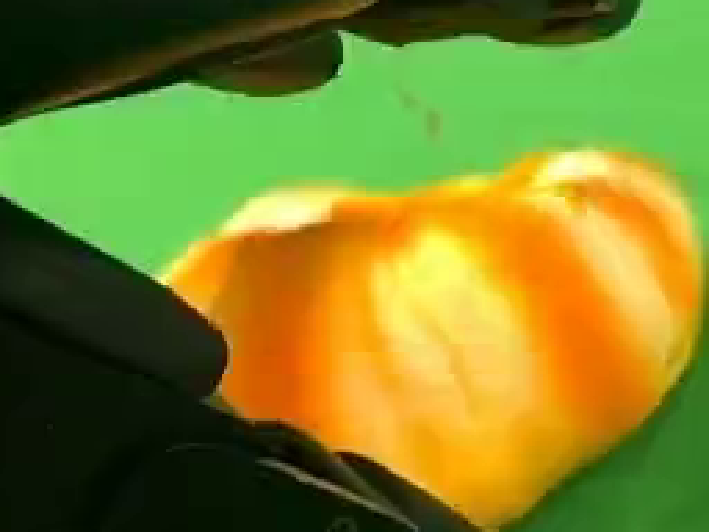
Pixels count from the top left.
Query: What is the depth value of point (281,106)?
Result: 14.1 inches
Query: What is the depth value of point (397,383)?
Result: 6.4 inches
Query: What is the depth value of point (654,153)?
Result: 9.9 inches
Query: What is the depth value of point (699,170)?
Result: 9.4 inches
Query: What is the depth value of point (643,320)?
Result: 6.8 inches
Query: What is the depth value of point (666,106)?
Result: 10.5 inches
